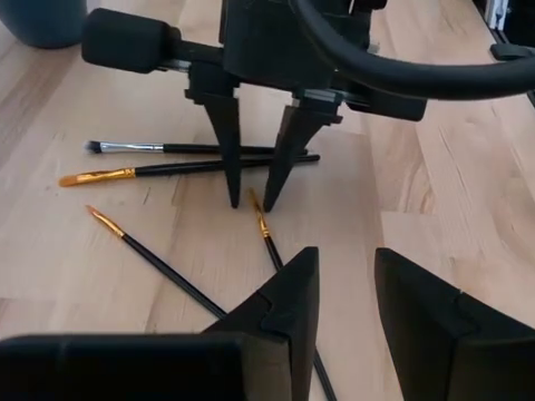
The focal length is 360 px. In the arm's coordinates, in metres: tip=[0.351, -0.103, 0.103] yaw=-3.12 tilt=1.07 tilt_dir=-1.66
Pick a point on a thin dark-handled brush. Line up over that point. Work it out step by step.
Thin dark-handled brush: pixel (272, 250)
Where the gripper would land: (296, 369)
Gap right in the picture ~ -0.019 m
Gap up in the picture ~ 0.067 m
Picture right, in the arm's axes = (cos(yaw), sin(yaw)) = (cos(-3.12), sin(-3.12)) = (-1.000, -0.022)
Picture up, in the arm's axes = (-sin(yaw), cos(yaw)) = (0.022, -1.000)
Move = gap right * picture right + gap up * picture up = -0.019 * (-1.000, -0.022) + 0.067 * (0.022, -1.000) = (0.020, -0.067) m
Goal = tip + move = (0.351, -0.103) + (0.020, -0.067) = (0.371, -0.170) m
Length of the move = sqrt(0.020**2 + (-0.067)**2) = 0.070 m
Lined up before moving (within 0.02 m)? 0.070 >= 0.02, so no
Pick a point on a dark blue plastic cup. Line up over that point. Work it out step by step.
Dark blue plastic cup: pixel (44, 21)
Where the gripper would land: (296, 369)
Gap right in the picture ~ -0.214 m
Gap up in the picture ~ 0.234 m
Picture right, in the arm's axes = (cos(yaw), sin(yaw)) = (cos(-3.12), sin(-3.12)) = (-1.000, -0.022)
Picture up, in the arm's axes = (-sin(yaw), cos(yaw)) = (0.022, -1.000)
Move = gap right * picture right + gap up * picture up = -0.214 * (-1.000, -0.022) + 0.234 * (0.022, -1.000) = (0.219, -0.229) m
Goal = tip + move = (0.351, -0.103) + (0.219, -0.229) = (0.570, -0.332) m
Length of the move = sqrt(0.219**2 + (-0.229)**2) = 0.317 m
Lined up before moving (within 0.02 m)? 0.317 >= 0.02, so no
